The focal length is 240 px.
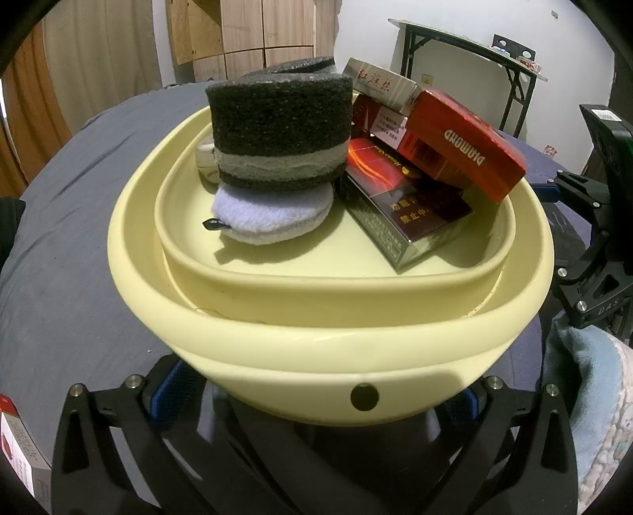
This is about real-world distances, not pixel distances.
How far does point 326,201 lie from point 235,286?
59mm

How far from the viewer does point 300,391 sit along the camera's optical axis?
5.6cm

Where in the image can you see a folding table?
(470, 43)

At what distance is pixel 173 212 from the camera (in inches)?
4.67

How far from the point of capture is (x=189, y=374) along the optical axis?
3.10 inches

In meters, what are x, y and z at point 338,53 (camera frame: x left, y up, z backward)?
(-0.205, 1.721, -1.466)

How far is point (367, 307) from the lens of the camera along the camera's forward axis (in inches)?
3.12

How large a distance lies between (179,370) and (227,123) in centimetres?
9.6

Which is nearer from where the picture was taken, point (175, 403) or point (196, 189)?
point (175, 403)

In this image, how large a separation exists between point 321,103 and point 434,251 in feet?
0.315

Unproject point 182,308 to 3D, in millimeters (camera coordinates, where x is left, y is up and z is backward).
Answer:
(38, -14, -62)

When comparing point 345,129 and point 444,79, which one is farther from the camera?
point 444,79

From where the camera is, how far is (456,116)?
72mm

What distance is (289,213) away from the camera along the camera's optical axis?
0.104 metres

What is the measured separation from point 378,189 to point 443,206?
0.037 meters

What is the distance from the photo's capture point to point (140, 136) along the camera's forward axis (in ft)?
0.726

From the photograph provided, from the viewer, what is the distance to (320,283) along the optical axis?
0.076 m

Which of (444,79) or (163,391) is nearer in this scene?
(163,391)
